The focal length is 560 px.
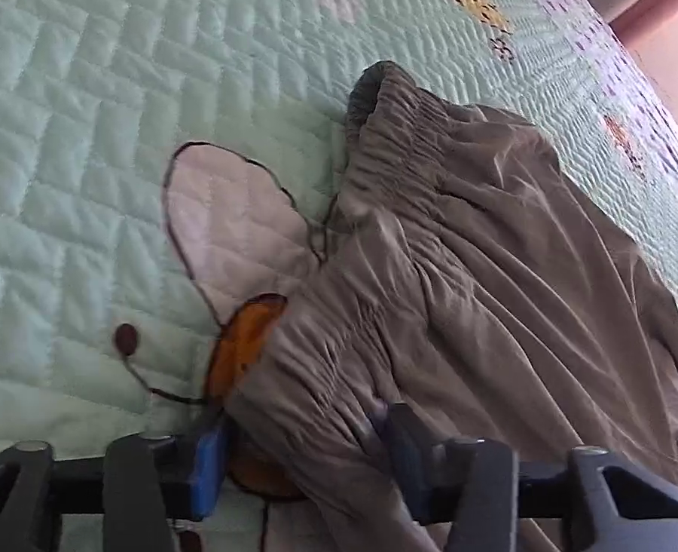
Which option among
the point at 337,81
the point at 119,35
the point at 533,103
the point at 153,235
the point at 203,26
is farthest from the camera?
the point at 533,103

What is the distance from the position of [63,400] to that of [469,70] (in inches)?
14.21

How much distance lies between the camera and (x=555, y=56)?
2.051 ft

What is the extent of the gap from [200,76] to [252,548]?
164 mm

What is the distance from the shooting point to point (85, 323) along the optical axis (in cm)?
12.9

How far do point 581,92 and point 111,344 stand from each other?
66.5 centimetres

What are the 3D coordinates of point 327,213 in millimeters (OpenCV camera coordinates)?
(-4, -24, 210)

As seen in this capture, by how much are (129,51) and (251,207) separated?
0.074m

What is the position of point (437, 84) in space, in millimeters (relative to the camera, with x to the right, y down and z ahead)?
(64, -123, 344)

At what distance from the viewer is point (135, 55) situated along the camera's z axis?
0.183 meters

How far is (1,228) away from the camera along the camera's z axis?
12.3cm

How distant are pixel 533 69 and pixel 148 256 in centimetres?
47.2

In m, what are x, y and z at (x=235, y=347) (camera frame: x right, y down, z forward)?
(-0.029, 0.020, 0.155)

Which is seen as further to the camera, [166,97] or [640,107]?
[640,107]

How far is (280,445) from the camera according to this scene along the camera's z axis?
0.416ft

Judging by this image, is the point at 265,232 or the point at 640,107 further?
the point at 640,107

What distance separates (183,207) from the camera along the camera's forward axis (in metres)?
0.167

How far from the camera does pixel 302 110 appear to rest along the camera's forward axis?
0.231 m

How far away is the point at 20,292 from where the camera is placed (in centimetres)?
12.1

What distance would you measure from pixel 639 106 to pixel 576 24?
0.683 feet

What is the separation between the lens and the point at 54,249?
13.2 cm

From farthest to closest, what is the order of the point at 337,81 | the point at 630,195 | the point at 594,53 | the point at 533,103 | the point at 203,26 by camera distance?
1. the point at 594,53
2. the point at 630,195
3. the point at 533,103
4. the point at 337,81
5. the point at 203,26
